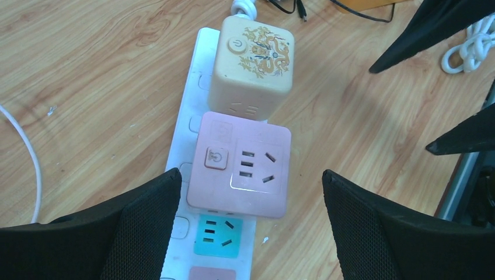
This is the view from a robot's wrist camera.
Measuring in pixels up from the bottom edge of the photo, is the socket at a greater height than the gold ornament?
No.
Scanning this photo from top to bottom, which do you reach first, the gold ornament or the socket?
The gold ornament.
